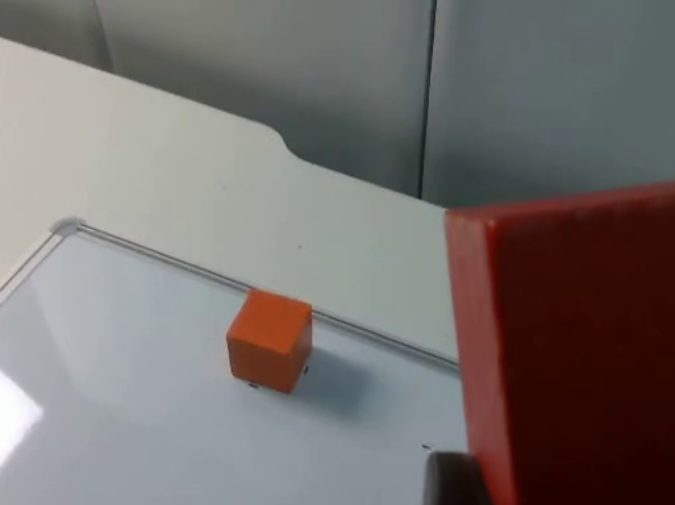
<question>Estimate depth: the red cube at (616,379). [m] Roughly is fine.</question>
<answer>0.09 m</answer>
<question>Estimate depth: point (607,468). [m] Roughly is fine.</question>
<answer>0.09 m</answer>
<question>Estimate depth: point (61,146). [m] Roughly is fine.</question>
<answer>0.80 m</answer>
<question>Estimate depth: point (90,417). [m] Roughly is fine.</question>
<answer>0.59 m</answer>
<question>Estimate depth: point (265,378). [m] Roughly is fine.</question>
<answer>0.59 m</answer>
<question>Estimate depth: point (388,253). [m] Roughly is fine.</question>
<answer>0.70 m</answer>
